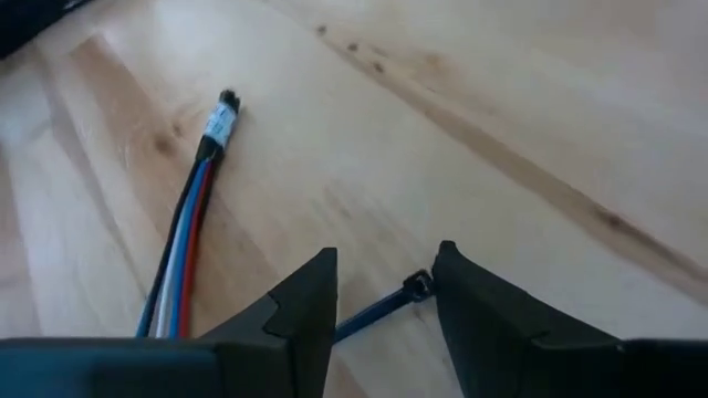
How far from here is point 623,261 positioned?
0.092 metres

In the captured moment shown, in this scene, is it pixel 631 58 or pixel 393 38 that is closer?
pixel 631 58

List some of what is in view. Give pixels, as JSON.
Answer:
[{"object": "dark blue zip tie", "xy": [381, 310]}]

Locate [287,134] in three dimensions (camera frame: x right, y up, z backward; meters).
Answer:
(-0.027, 0.027, -0.141)

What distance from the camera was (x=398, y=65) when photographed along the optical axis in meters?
0.147

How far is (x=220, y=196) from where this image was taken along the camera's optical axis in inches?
5.33

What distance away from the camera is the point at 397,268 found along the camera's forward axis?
10.7 centimetres

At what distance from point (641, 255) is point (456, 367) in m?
0.056

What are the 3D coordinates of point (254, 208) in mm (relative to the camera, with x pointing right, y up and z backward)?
(-36, -2, -128)

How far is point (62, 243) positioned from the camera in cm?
14.7

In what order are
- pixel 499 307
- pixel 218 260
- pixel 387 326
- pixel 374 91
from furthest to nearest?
1. pixel 374 91
2. pixel 218 260
3. pixel 387 326
4. pixel 499 307

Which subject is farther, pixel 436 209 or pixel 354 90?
pixel 354 90

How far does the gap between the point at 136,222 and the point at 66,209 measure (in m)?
0.044

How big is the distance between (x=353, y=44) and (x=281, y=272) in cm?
10.6

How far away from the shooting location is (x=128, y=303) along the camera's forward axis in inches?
4.86

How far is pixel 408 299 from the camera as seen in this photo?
0.100 m

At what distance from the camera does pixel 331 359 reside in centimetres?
7.6

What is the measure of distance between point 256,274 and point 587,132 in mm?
114
